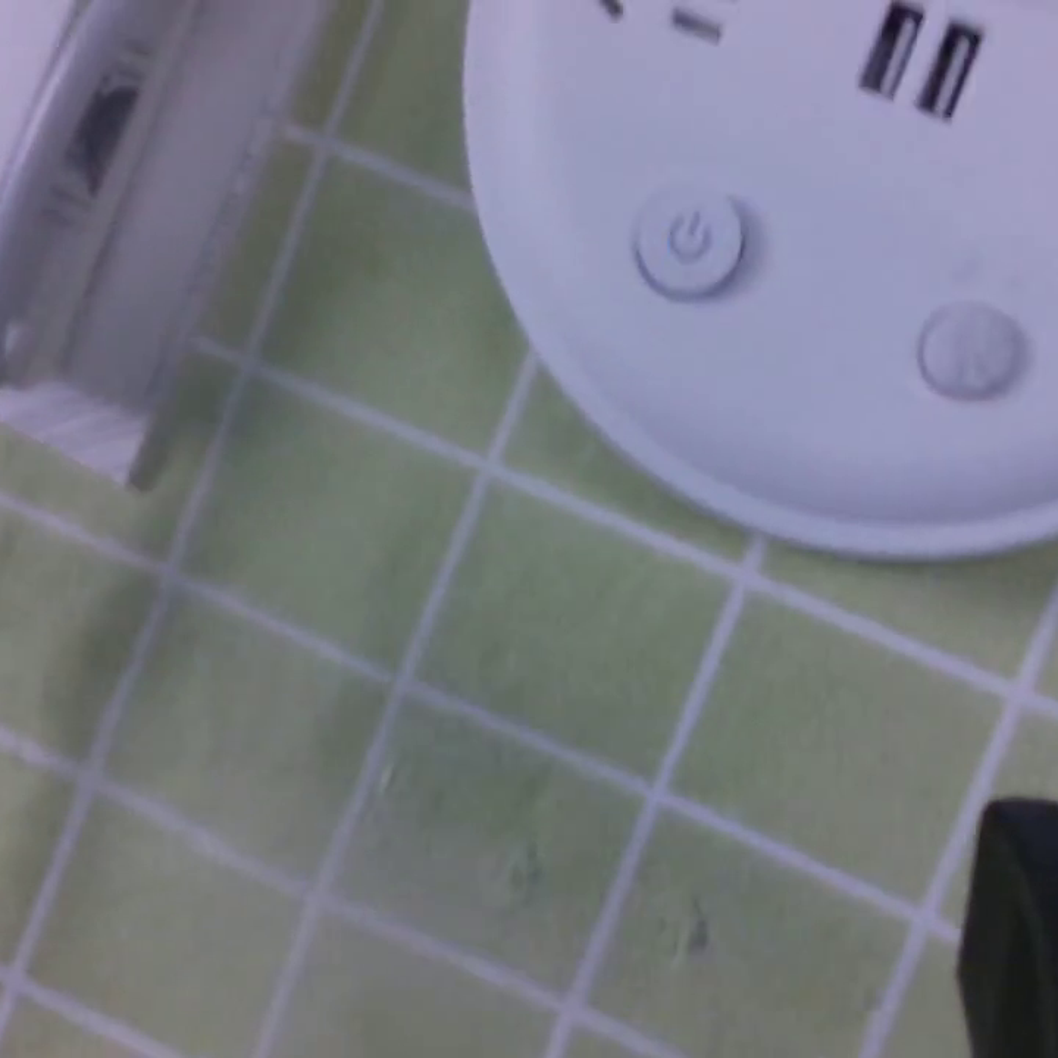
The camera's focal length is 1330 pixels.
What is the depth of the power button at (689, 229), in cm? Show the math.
True span ≈ 1.5 cm
Edge pixels: (689, 188), (689, 299)
Span in pixels = 299 - 188 = 111 px
Depth = focal length · true span / span in pixels = 1330 · 1.5 / 111 = 18.0 cm
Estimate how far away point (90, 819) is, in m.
0.24
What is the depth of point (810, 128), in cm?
18.9
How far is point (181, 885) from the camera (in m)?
0.24
